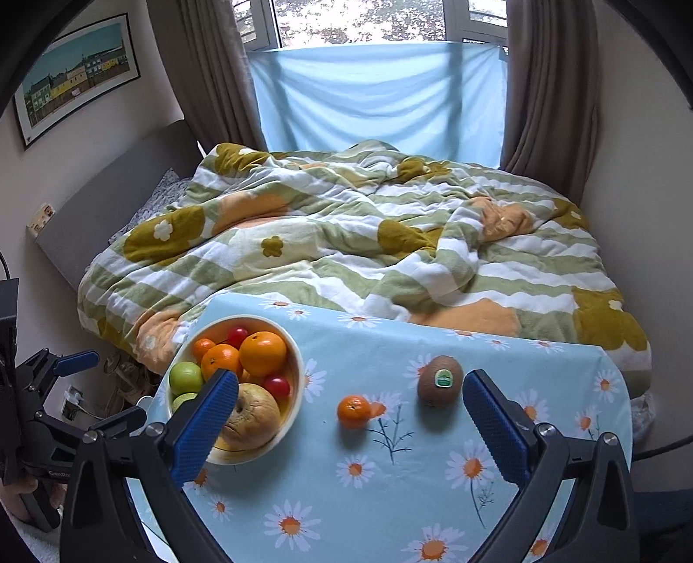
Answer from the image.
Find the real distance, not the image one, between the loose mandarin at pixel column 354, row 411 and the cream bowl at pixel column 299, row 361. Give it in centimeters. 8.5 centimeters.
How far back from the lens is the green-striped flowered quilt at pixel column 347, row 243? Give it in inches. 28.8 inches.
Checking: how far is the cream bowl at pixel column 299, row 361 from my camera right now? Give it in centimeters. 29.5 centimeters.
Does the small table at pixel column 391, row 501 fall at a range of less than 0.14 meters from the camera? Nope.
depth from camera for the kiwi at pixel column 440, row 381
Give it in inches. 10.1 inches.
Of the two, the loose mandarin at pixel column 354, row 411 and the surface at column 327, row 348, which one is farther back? The surface at column 327, row 348.
